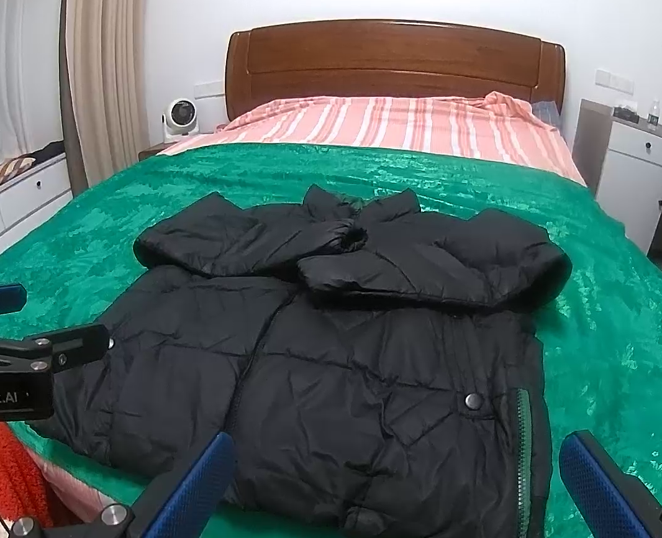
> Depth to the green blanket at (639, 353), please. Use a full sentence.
From the viewpoint of this photo, the green blanket at (639, 353) is 13.1 in away.
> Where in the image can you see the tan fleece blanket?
I can't answer that: there isn't a tan fleece blanket in the photo.
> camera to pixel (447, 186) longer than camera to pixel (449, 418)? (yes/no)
yes
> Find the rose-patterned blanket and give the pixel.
I don't see any rose-patterned blanket in this image.
